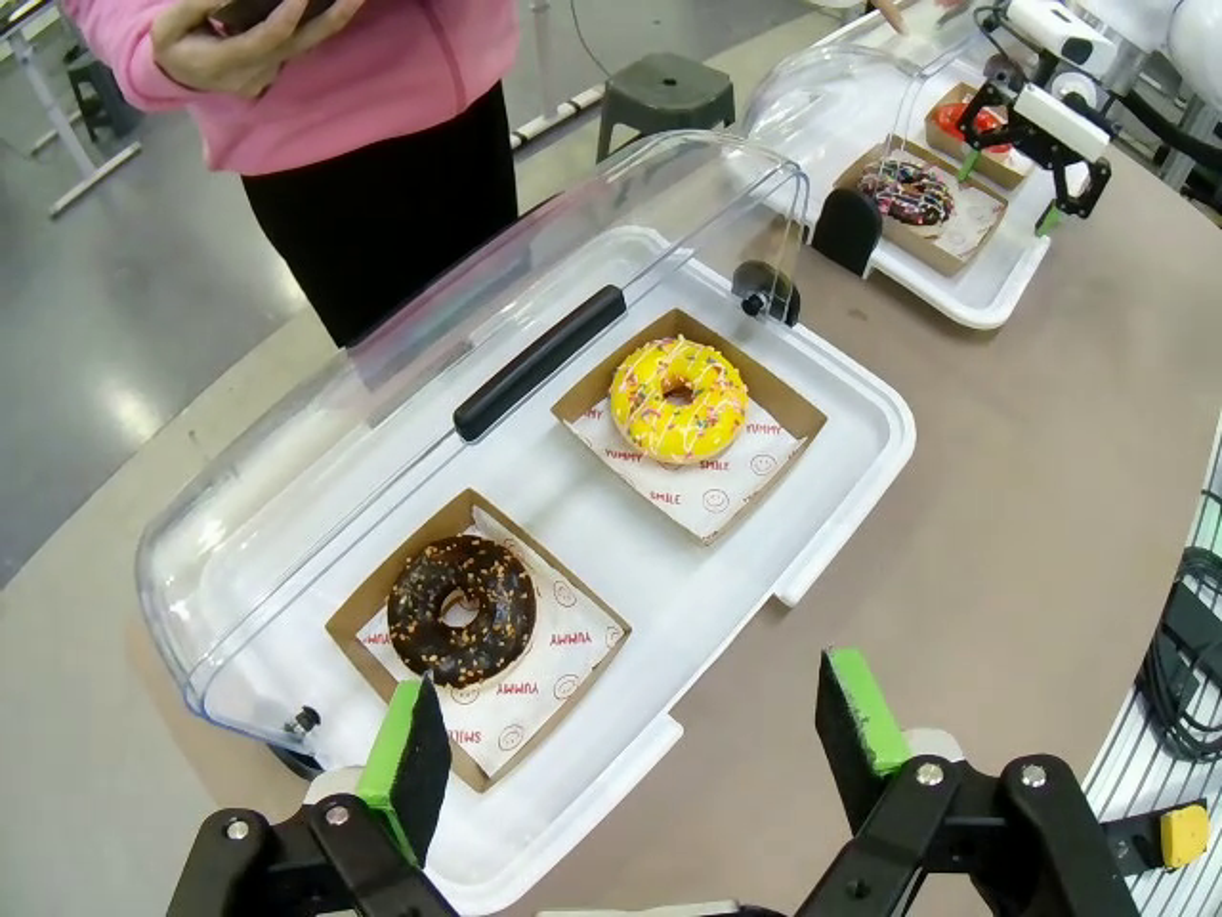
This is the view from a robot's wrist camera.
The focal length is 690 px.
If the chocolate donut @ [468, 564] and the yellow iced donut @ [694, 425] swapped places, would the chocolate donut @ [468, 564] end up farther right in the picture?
yes
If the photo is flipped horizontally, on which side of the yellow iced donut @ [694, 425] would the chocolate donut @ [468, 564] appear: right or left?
right
